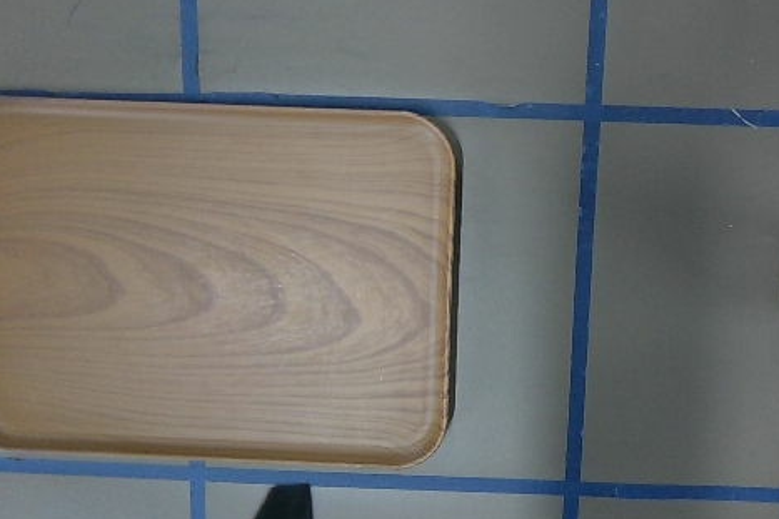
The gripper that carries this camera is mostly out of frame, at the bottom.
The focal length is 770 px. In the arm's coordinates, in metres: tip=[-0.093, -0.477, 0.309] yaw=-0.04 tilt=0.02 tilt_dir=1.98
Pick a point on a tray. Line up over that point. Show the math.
Tray: at (187, 279)
Where the gripper would land: (512, 266)
Error right in the picture ~ -0.205 m
Error up in the picture ~ -0.005 m
Picture right, in the arm's axes = (cos(yaw), sin(yaw)) = (cos(-0.04), sin(-0.04)) = (0.999, -0.040)
Picture up, in the arm's axes = (-sin(yaw), cos(yaw)) = (0.040, 0.999)
Move = error right * picture right + error up * picture up = -0.205 * (0.999, -0.040) + (-0.005) * (0.040, 0.999) = (-0.205, 0.003) m
Target = tip + move = (-0.093, -0.477) + (-0.205, 0.003) = (-0.298, -0.474) m
Length of the move = sqrt((-0.205)**2 + 0.003**2) = 0.205 m
Lined up before moving (within 0.02 m)? 0.205 >= 0.02, so no
